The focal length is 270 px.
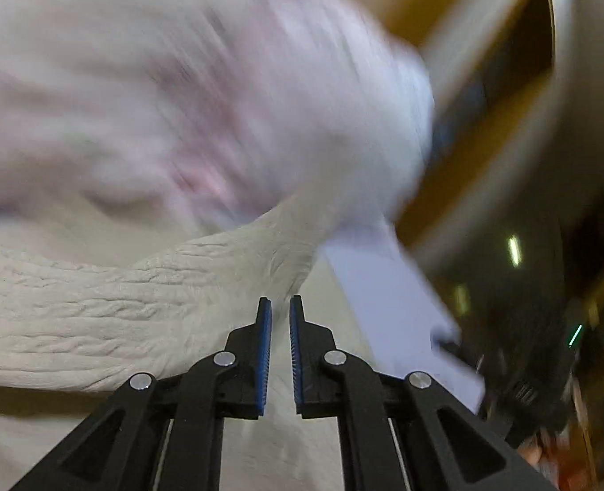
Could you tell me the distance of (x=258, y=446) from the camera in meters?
0.168

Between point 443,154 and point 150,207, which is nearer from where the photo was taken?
point 150,207

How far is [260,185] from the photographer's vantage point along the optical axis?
1.125ft

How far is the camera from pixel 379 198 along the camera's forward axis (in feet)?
1.589

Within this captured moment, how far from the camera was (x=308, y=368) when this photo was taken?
79 mm

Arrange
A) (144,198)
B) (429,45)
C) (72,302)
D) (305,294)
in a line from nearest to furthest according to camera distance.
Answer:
(72,302)
(144,198)
(305,294)
(429,45)

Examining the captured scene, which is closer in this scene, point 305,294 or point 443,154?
point 305,294

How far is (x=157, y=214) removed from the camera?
0.882ft

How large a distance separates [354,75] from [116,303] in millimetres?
382

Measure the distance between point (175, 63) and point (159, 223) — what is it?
0.550 ft

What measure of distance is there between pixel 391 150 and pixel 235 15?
31.8cm

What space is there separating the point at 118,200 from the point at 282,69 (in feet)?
0.806

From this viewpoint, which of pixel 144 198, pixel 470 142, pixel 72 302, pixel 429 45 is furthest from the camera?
pixel 470 142

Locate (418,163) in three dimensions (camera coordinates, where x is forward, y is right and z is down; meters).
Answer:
(0.503, 0.240, -0.164)

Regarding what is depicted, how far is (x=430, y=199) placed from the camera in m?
1.592

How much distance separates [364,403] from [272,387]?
0.173 m

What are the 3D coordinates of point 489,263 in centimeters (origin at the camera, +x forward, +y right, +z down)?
(221.0, 184.3, 19.4)

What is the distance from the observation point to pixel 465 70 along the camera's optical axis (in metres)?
0.551

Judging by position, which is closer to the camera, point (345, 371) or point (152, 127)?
point (345, 371)

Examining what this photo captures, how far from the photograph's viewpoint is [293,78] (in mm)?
294

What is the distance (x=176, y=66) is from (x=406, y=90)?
15.09 inches

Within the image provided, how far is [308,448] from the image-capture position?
0.181 metres

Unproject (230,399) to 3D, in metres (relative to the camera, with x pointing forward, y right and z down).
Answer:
(0.065, -0.019, 0.043)
